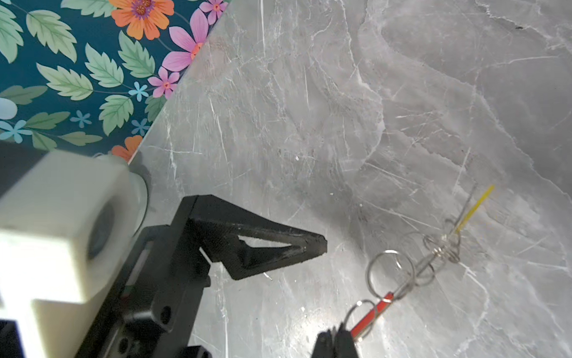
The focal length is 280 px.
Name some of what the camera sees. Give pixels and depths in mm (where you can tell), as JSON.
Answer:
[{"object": "yellow tag", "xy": [474, 208], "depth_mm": 247}, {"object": "hoop", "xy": [399, 291]}]

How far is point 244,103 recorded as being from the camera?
45.0cm

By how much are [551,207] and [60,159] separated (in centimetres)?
32.6

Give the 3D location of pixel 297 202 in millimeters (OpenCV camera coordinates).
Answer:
(19, 28, 357)

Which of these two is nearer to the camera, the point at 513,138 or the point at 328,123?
the point at 513,138

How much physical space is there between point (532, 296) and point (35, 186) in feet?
1.040

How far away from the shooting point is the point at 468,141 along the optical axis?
0.265 meters

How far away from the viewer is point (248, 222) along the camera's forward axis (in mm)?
164

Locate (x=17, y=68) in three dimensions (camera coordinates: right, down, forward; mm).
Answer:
(-384, -151, 489)

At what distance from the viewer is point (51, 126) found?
54.7 cm

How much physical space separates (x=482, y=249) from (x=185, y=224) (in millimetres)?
252

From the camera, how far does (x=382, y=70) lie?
1.108 feet

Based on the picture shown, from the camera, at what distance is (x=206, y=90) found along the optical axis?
506mm

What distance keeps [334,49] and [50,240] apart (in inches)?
14.88

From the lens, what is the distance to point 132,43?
1.823ft

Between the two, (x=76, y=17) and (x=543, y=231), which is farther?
(x=76, y=17)

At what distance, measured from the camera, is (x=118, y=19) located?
1.726ft

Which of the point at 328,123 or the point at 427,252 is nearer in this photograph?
the point at 427,252
